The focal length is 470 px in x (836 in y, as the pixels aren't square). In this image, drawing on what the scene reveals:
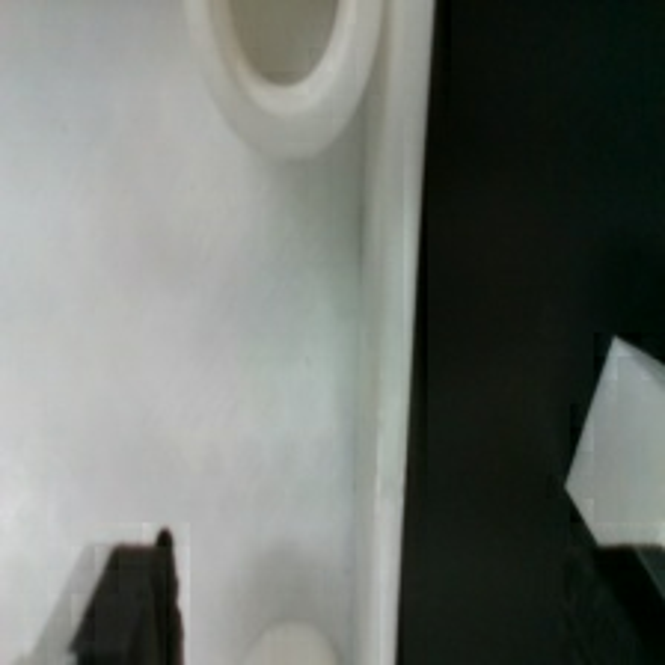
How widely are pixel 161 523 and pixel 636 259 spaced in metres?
0.14

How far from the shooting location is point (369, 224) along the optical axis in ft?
0.39

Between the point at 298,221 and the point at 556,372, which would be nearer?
the point at 298,221

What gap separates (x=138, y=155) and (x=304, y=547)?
76 mm

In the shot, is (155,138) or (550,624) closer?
(155,138)

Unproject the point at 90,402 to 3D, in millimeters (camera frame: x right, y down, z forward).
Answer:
(-63, 11, 120)

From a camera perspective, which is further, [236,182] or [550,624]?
[550,624]

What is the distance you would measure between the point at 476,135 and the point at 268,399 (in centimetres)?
6.7

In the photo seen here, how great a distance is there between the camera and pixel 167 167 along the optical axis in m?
0.11

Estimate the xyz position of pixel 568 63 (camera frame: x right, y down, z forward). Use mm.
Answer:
(58, -37, 119)

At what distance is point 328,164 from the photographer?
116 mm

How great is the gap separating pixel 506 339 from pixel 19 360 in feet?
0.42

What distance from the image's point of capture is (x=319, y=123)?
0.10 metres

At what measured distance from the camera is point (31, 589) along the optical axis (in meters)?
0.13

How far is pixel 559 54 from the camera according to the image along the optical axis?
118mm

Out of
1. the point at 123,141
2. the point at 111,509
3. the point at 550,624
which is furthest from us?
the point at 550,624

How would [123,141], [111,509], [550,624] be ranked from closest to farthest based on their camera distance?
[123,141]
[111,509]
[550,624]

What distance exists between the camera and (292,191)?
0.12 meters

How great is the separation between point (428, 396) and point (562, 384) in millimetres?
41

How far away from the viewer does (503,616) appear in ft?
0.51

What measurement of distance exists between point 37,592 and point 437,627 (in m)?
0.12

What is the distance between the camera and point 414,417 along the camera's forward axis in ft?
0.44

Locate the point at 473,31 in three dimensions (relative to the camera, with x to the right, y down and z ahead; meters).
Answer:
(0.033, -0.040, 0.114)
